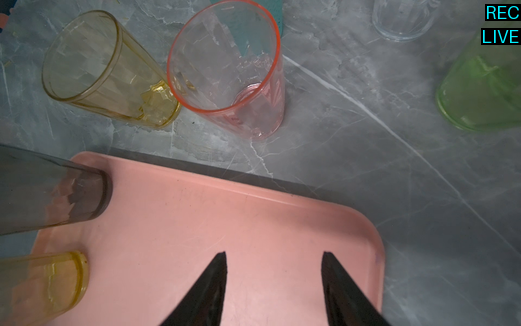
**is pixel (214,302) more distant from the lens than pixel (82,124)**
No

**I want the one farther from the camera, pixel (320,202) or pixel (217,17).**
Pixel (320,202) is farther.

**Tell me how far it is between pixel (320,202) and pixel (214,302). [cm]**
approx 11.2 cm

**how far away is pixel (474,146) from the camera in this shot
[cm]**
The depth is 16.0 cm.

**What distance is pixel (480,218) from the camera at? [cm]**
I'd say 14.9 cm.

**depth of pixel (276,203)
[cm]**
The camera is 18.2 cm from pixel (276,203).

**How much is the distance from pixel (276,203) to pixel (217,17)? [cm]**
15.6 cm or so.

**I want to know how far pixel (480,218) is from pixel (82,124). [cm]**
47.5 cm or so.

